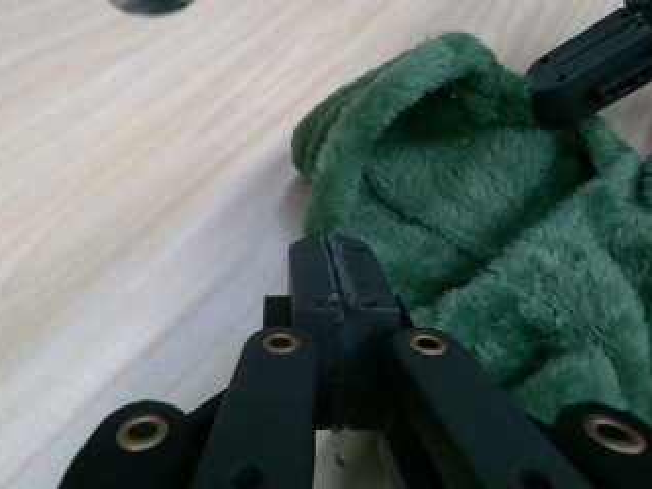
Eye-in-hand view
**Question:** Tell me the distance from the viewpoint to point 198,247. Give it in m. Digits only.
**Answer:** 0.164

**Question:** Give me the depth of point 553,109. Give it in m. Digits only.
**Answer:** 0.172

**Question:** Has point 200,335 got more than 0.1 meters of space between it and the camera?
**Answer:** Yes

**Question:** Please compare point 25,365 and point 121,194 and say which is nearer to the camera.
**Answer:** point 25,365

**Question:** Quick one: depth of point 335,145? Give it in m. Digits only.
**Answer:** 0.133

**Question:** Estimate the distance between the camera and point 243,392. Give it in m. Digits only.
**Answer:** 0.061

